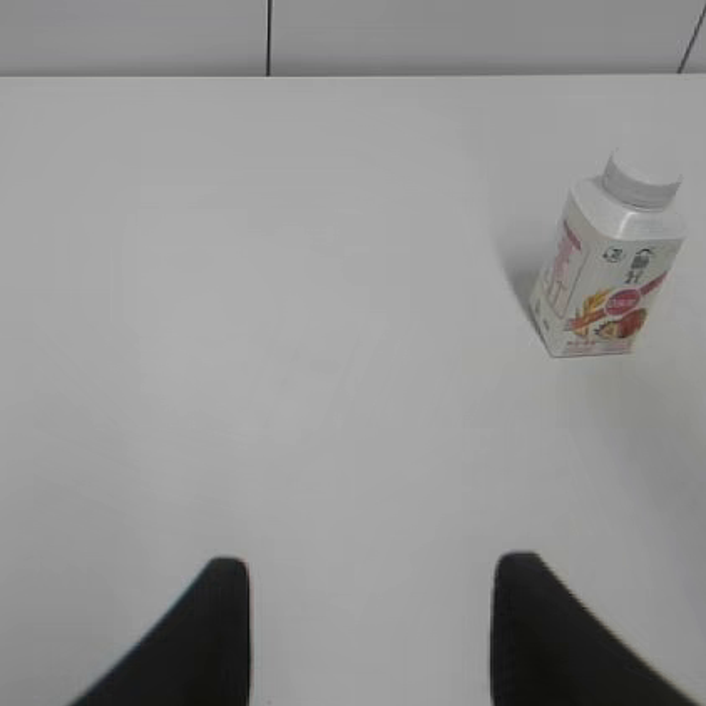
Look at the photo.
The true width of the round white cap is 3.8cm.
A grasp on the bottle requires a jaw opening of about 6.2cm.
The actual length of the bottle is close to 12.4cm.
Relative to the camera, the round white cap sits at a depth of 43.1cm.
